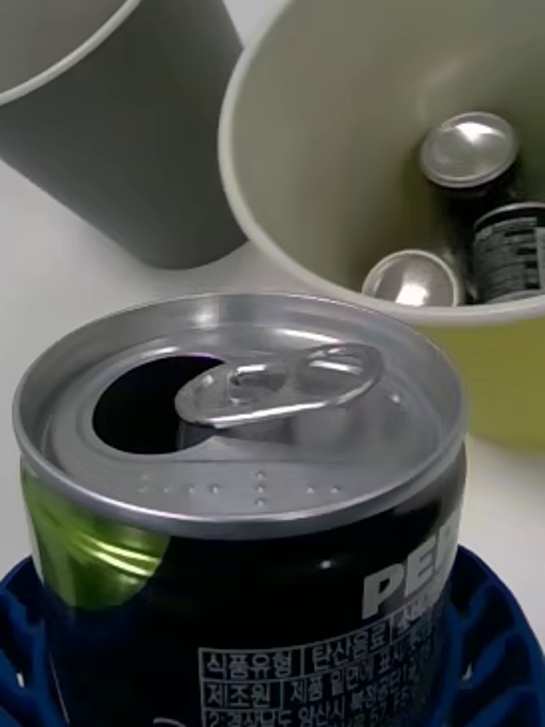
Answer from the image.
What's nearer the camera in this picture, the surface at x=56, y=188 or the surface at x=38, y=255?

The surface at x=56, y=188.

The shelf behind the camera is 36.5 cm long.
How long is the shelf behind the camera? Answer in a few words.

36.5 cm

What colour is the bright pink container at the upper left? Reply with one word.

Gray

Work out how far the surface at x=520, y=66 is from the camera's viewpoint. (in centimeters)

39.2 centimetres.

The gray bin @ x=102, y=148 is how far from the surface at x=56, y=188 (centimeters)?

6.2 centimetres.

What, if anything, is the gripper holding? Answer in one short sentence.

It is holding an opened black and green drink can.

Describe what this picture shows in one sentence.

An opened black and green drink can sits between blue ribbed gripper fingers, with a gray bin and a yellowish bin containing more cans behind it on a white surface.

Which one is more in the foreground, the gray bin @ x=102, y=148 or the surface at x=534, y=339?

The surface at x=534, y=339.

